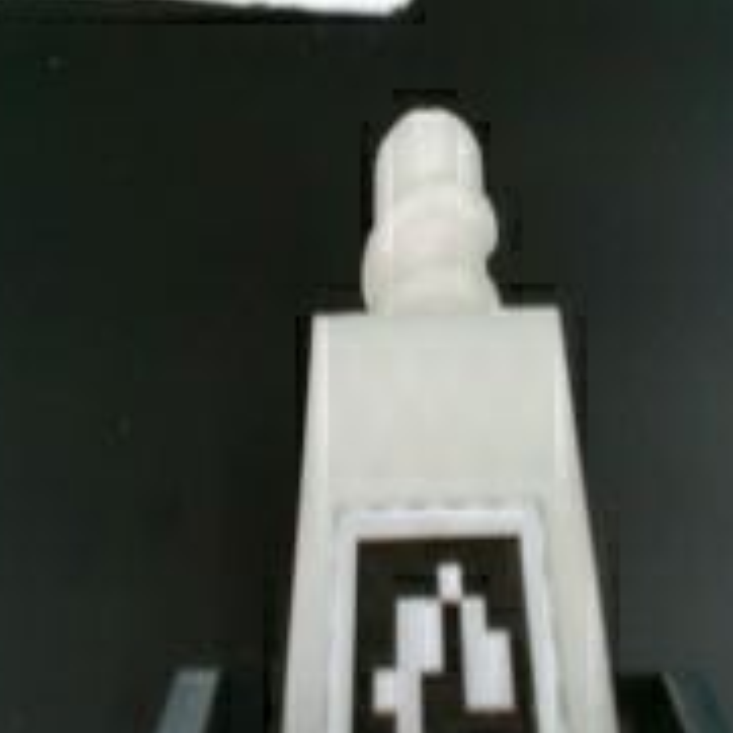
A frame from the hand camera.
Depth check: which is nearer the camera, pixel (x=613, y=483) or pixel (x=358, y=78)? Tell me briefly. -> Between pixel (x=613, y=483) and pixel (x=358, y=78), the one closer to the camera is pixel (x=613, y=483).
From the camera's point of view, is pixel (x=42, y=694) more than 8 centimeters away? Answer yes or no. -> yes
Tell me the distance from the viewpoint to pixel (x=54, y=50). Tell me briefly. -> Pixel (x=54, y=50) has a depth from the camera of 21 centimeters.
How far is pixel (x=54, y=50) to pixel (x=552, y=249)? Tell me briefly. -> The straight-line distance between pixel (x=54, y=50) and pixel (x=552, y=249) is 16 centimeters.
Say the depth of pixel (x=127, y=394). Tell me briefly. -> The estimated depth of pixel (x=127, y=394) from the camera is 18 centimeters.
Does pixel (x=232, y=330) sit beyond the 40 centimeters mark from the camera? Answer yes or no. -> no
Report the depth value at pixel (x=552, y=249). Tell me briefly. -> The z-distance from the camera to pixel (x=552, y=249) is 18 centimeters.
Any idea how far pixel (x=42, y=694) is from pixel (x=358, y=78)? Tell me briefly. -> As the crow flies, pixel (x=42, y=694) to pixel (x=358, y=78) is 13 centimeters.
